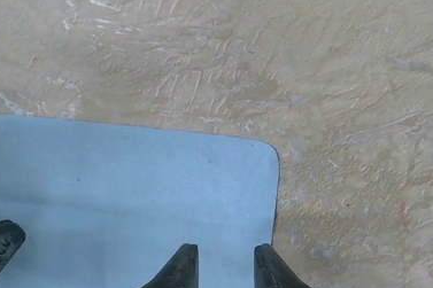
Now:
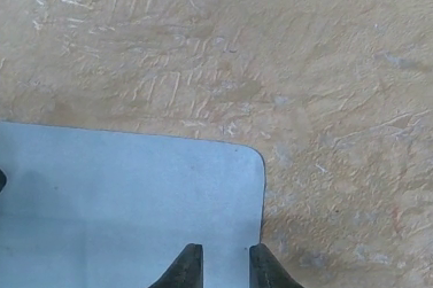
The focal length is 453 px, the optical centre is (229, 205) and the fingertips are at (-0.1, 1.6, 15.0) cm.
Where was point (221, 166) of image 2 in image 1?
[237, 160]
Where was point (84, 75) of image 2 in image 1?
[109, 72]
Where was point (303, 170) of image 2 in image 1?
[316, 165]
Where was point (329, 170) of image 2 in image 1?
[340, 165]
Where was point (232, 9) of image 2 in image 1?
[252, 13]
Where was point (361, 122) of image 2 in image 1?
[371, 120]
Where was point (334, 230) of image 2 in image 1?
[344, 222]
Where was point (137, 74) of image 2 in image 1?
[160, 72]
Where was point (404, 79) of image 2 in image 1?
[413, 81]
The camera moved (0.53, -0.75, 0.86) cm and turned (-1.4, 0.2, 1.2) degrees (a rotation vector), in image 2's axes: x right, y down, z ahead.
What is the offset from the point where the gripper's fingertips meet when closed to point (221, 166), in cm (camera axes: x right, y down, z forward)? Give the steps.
In image 1: (237, 160)
Lens distortion: small
Corrected for the turn = (237, 160) rotated by (1.4, -0.2, -1.2) degrees = (234, 149)
Parallax in y = 149 - 166 = -17 px
Pixels from centre = 149 - 205 = -56 px
Depth = (focal length * move down - pixels from centre * move ahead) / parallax = (453 * (-0.75) - (-56) * 0.86) / (-17) = (-339.75 - (-48.16)) / (-17) = -291.59 / (-17) = 17.2 cm
Right of the camera = (x - centre x) * depth / focal length = (221 - 229) * 17.2 / 453 = -0.3 cm
Down from the camera = (y - centre y) * depth / focal length = (166 - 205) * 17.2 / 453 = -1.5 cm
From the fingertips = (right, down, depth) - fingertips = (-0.3, -1.5, 17.2) - (-0.1, 1.6, 15.0) = (-0.2, -3.1, 2.2) cm
Between the fingers? no
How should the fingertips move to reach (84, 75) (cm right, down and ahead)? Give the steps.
In image 1: (109, 72)
Lens distortion: small
Corrected for the turn = (109, 72) rotated by (1.4, -0.2, -1.2) degrees = (104, 62)
Parallax in x = 104 - 84 = 20 px
Pixels from centre = 104 - 229 = -125 px
Depth = (focal length * move right - pixels from centre * move ahead) / parallax = (453 * 0.53 - (-125) * 0.86) / 20 = (240.09 - (-107.5)) / 20 = 347.59 / 20 = 17.4 cm
Right of the camera = (x - centre x) * depth / focal length = (84 - 229) * 17.4 / 453 = -5.6 cm
Down from the camera = (y - centre y) * depth / focal length = (75 - 205) * 17.4 / 453 = -5.0 cm
From the fingertips = (right, down, depth) - fingertips = (-5.6, -5.0, 17.4) - (-0.1, 1.6, 15.0) = (-5.5, -6.6, 2.4) cm
Between the fingers? no
